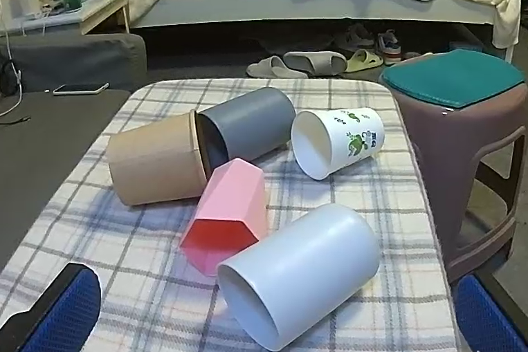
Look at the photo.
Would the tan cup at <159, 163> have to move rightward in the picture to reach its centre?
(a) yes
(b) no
(a) yes
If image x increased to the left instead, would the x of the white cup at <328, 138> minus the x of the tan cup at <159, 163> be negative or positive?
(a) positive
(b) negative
(b) negative
